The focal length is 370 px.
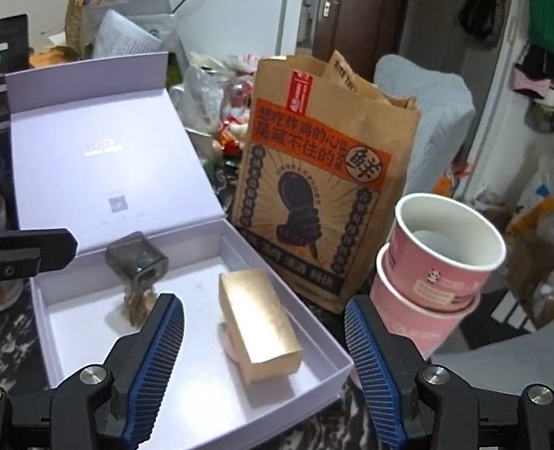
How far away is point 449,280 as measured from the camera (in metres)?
0.218

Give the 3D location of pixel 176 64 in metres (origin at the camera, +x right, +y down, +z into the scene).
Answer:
(-0.190, -0.305, 0.645)

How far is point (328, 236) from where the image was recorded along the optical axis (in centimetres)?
36.0

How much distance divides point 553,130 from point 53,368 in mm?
2307

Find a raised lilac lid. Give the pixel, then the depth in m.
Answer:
(103,147), 0.400 m

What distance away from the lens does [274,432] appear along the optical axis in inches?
10.73

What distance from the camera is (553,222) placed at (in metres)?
1.485

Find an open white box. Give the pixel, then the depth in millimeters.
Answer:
[211,401], 293 millimeters

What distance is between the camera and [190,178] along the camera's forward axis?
42.4cm

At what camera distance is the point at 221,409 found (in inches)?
11.36

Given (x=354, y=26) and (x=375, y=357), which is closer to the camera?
(x=375, y=357)

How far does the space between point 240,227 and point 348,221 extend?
132mm

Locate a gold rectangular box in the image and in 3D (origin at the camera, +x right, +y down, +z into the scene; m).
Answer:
[260, 329], at (-0.013, 0.085, 0.294)

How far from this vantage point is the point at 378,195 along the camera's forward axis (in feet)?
1.040

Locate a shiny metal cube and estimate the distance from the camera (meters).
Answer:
(137,259), 0.317 meters

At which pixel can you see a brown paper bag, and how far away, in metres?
(320, 178), 0.342 metres

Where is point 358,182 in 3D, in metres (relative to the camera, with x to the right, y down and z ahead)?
(0.072, -0.037, 0.321)

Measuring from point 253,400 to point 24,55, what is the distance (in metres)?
0.472

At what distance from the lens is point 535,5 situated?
1.185 meters

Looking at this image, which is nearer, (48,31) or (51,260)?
(51,260)

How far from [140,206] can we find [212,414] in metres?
0.225

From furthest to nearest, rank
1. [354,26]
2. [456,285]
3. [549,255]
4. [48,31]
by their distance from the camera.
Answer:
[354,26], [549,255], [48,31], [456,285]
